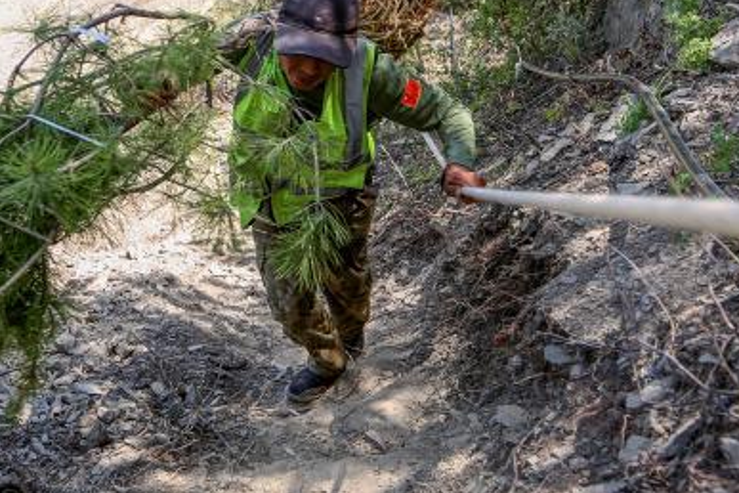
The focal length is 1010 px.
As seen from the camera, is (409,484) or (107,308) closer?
(409,484)

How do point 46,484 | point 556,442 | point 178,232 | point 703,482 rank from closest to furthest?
point 703,482 → point 556,442 → point 46,484 → point 178,232

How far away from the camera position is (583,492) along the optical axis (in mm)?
2502

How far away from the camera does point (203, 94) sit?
128 inches

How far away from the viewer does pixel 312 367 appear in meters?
4.00

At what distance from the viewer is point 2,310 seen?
263cm

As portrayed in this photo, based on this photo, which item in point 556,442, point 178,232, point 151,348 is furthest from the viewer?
point 178,232

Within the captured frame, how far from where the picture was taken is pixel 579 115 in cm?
479

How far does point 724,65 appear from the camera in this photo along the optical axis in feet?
13.0

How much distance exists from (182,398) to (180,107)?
4.78 ft

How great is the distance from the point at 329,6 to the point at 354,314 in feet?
4.56

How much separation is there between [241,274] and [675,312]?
3227 millimetres

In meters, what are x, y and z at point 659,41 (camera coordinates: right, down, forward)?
(1.34, -0.95, 4.69)

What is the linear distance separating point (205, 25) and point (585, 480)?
1671 mm

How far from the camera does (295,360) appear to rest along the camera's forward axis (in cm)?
461

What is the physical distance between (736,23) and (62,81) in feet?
9.08

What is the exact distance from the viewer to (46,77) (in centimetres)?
283

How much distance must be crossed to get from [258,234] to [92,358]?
1.19m

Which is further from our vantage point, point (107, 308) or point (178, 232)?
point (178, 232)

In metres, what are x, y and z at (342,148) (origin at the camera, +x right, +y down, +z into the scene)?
(-0.09, -0.32, 3.28)

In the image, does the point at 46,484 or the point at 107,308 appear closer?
the point at 46,484

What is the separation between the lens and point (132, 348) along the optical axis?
14.4ft

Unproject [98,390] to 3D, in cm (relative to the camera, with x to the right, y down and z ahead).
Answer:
(-108, 57, 403)
